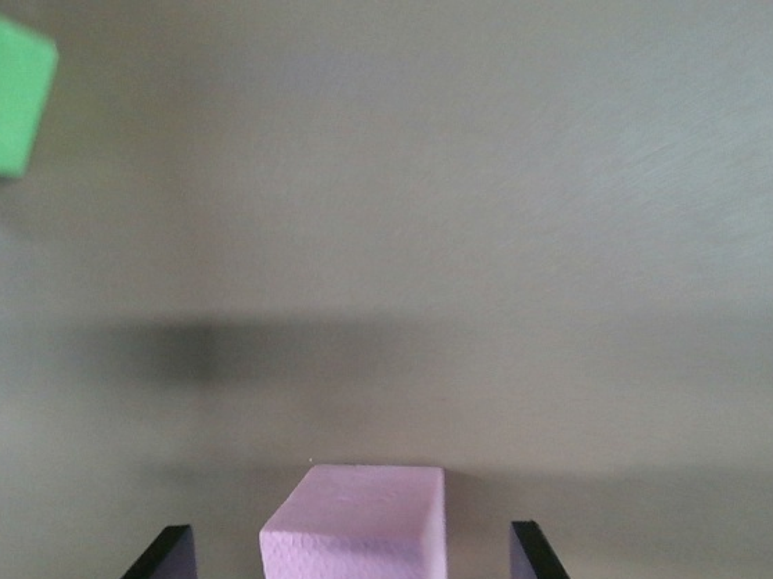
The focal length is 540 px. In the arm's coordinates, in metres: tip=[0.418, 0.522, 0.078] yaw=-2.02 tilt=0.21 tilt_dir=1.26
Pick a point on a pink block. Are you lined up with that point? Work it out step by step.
Pink block: pixel (353, 543)
Spot straight below the gripper: (401, 441)
Error right in the picture ≈ -0.003 m
Error up in the picture ≈ -0.010 m
Picture right, in the arm's axes = (cos(yaw), sin(yaw)) = (cos(-2.02), sin(-2.02)) = (-0.434, -0.901)
Picture up, in the arm's axes = (-sin(yaw), cos(yaw)) = (0.901, -0.434)
Move = error right × picture right + error up × picture up = -0.003 × (-0.434, -0.901) + (-0.010) × (0.901, -0.434) = (-0.008, 0.007) m
Goal = tip + move = (0.418, 0.522) + (-0.008, 0.007) = (0.410, 0.529) m
Distance to move = √((-0.008)² + 0.007²) = 0.011 m
Lined up (within 0.02 m)? 0.011 < 0.02, so yes
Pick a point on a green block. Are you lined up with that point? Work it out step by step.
Green block: pixel (0, 65)
Spot straight below the gripper: (401, 441)
Error right in the picture ≈ -0.171 m
Error up in the picture ≈ 0.165 m
Picture right, in the arm's axes = (cos(yaw), sin(yaw)) = (cos(-2.02), sin(-2.02)) = (-0.434, -0.901)
Picture up, in the arm's axes = (-sin(yaw), cos(yaw)) = (0.901, -0.434)
Move = error right × picture right + error up × picture up = -0.171 × (-0.434, -0.901) + 0.165 × (0.901, -0.434) = (0.223, 0.082) m
Goal = tip + move = (0.418, 0.522) + (0.223, 0.082) = (0.641, 0.604) m
Distance to move = √(0.223² + 0.082²) = 0.238 m
Lined up (within 0.02 m)? 0.238 ≥ 0.02, so no
